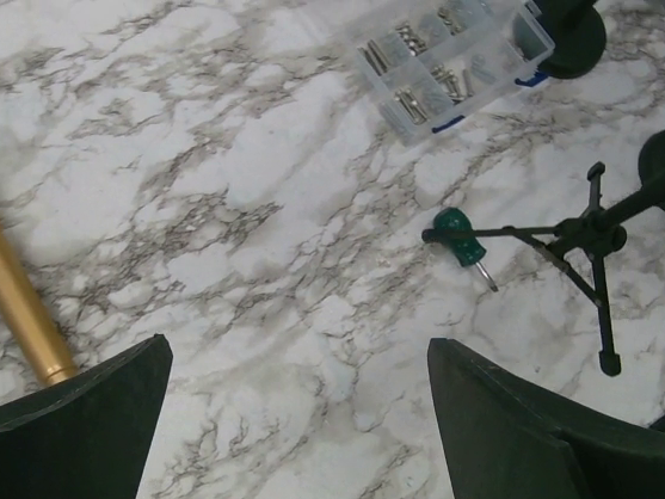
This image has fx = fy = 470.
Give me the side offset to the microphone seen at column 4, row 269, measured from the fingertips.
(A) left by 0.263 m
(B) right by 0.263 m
A

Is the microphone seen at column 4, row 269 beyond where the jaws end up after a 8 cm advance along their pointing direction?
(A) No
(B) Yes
B

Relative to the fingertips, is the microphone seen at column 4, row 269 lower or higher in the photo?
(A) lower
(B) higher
B

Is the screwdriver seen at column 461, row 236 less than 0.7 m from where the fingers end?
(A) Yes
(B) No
A

